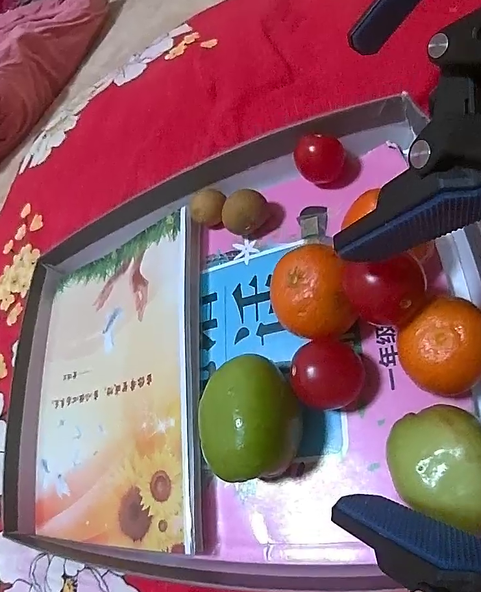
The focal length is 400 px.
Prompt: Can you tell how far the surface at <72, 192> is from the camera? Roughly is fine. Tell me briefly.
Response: Approximately 36 cm.

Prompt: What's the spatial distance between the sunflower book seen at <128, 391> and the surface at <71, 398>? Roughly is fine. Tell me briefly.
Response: About 6 cm, straight-line.

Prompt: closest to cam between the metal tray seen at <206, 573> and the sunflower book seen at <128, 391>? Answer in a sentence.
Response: That's the metal tray.

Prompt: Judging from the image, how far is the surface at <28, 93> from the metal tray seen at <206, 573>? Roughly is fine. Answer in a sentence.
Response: It's about 72 cm.

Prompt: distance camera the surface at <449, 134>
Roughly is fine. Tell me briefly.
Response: Close to 7 cm.

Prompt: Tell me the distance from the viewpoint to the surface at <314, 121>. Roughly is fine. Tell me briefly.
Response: Roughly 21 cm.

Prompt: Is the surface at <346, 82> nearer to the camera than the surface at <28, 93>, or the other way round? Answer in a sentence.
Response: That's the surface at <346, 82>.

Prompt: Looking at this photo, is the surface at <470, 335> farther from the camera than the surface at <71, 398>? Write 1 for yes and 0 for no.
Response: 0

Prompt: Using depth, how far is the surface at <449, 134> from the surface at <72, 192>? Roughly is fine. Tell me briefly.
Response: roughly 36 cm

